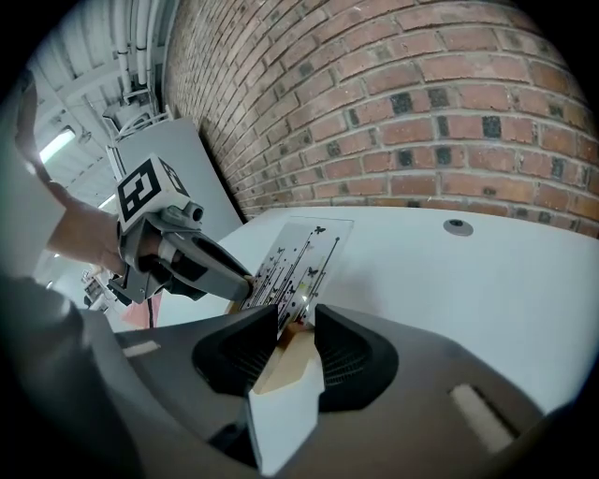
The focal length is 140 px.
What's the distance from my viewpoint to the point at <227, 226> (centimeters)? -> 90.9 centimeters, roughly.
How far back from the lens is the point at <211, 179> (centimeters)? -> That's 78.7 centimeters.
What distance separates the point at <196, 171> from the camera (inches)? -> About 28.1 inches.
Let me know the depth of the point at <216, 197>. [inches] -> Roughly 32.7 inches from the viewpoint.
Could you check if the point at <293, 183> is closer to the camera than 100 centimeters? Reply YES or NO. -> YES
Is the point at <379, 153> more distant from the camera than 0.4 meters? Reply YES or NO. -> NO
